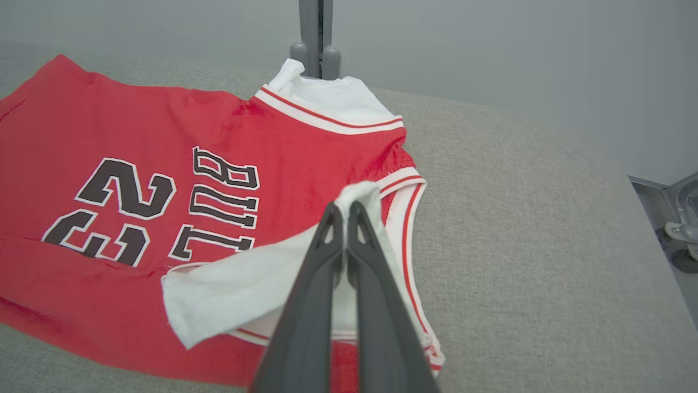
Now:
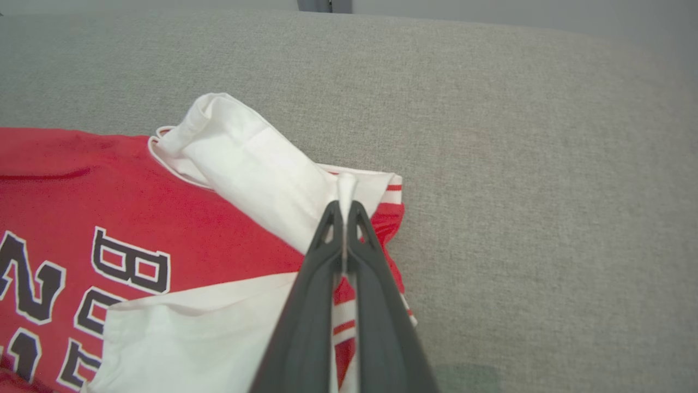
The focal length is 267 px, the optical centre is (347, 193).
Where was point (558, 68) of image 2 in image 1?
[520, 144]
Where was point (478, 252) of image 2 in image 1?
[477, 293]
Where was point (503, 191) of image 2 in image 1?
[490, 242]
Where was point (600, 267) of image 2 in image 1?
[565, 302]
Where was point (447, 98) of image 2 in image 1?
[441, 165]
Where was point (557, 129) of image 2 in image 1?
[523, 193]
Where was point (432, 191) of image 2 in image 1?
[438, 243]
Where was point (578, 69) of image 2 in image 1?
[533, 145]
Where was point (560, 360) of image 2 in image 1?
[545, 379]
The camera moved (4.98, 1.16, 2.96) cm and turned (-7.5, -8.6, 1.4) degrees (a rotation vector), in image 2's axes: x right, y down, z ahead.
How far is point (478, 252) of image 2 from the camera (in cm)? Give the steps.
Match in image 1: (477, 293)
Lens distortion: small
Without the rotation = (477, 293) rotated by (7.5, 8.6, -1.4) degrees = (526, 258)
Parallax in x = 526 - 478 = 48 px
Pixels from centre = 526 - 347 = 179 px
Depth = (focal length · move right - pixels from centre · move ahead) / parallax = (267 · 4.98 - 179 · 2.96) / 48 = (1329.66 - 529.84) / 48 = 799.82 / 48 = 16.7 cm
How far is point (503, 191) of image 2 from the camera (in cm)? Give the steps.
Match in image 1: (490, 242)
Lens distortion: small
Without the rotation = (490, 242) rotated by (7.5, 8.6, -1.4) degrees = (545, 205)
Parallax in x = 545 - 503 = 42 px
Pixels from centre = 545 - 347 = 198 px
Depth = (focal length · move right - pixels from centre · move ahead) / parallax = (267 · 4.98 - 198 · 2.96) / 42 = (1329.66 - 586.08) / 42 = 743.58 / 42 = 17.7 cm
